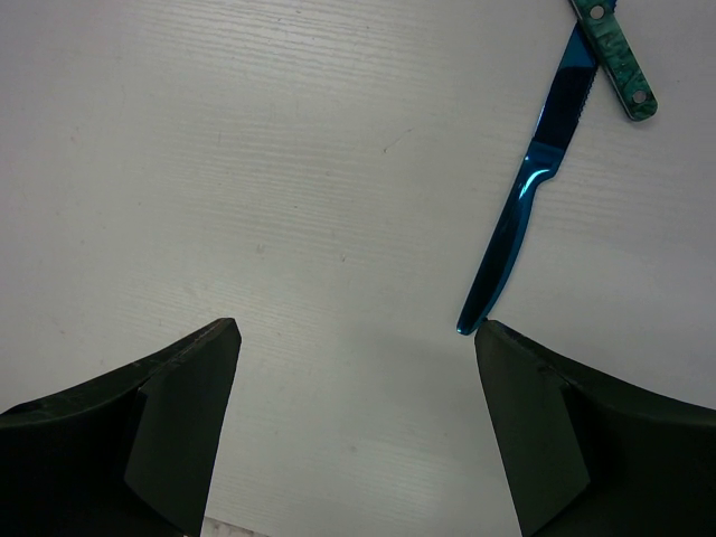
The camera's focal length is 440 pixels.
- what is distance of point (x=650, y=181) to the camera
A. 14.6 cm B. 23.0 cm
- B
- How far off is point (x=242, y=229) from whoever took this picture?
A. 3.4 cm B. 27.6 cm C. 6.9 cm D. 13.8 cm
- B
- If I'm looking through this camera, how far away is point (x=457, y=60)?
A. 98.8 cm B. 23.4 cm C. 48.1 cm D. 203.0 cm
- B
